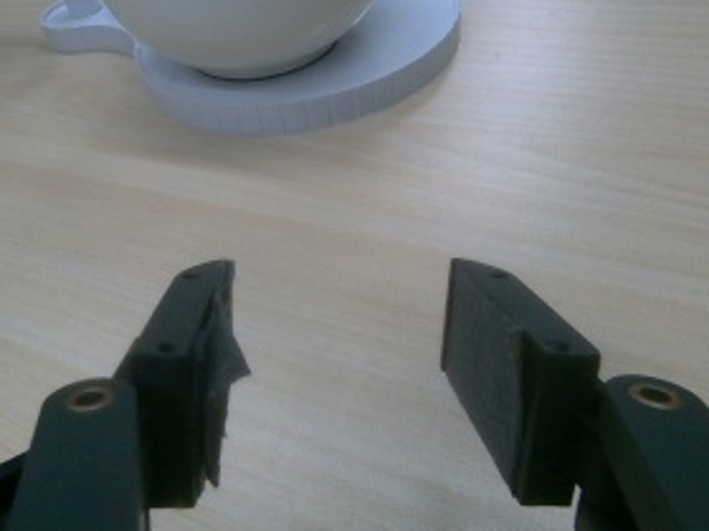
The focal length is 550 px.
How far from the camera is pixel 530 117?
0.798 ft

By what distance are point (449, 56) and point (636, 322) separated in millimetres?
159

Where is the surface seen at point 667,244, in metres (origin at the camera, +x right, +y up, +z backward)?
(0.102, 0.007, -0.194)

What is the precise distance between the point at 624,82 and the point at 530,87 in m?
0.038

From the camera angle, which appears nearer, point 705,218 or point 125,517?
point 125,517

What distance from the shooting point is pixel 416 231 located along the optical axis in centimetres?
20.7

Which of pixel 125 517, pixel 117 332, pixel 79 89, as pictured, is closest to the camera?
pixel 125 517

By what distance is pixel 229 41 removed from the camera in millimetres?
222

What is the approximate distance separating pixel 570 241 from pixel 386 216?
65 millimetres

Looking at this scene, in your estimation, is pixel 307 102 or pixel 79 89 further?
pixel 79 89

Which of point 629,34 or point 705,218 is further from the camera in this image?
point 629,34

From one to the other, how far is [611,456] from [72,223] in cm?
22.2

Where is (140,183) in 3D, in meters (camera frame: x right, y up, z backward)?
(-0.097, 0.037, -0.238)

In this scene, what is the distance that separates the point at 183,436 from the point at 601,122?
22.1 centimetres

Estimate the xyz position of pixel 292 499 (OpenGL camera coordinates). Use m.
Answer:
(-0.017, -0.063, -0.147)

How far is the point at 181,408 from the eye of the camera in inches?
2.81

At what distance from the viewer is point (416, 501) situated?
14.5cm

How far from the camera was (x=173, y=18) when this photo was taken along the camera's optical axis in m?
0.212

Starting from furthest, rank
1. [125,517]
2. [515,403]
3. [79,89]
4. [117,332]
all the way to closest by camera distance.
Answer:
[79,89] → [117,332] → [515,403] → [125,517]

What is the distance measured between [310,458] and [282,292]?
0.061m

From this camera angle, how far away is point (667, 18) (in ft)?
0.924

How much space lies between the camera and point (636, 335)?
0.173 metres

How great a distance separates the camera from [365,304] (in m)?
0.187
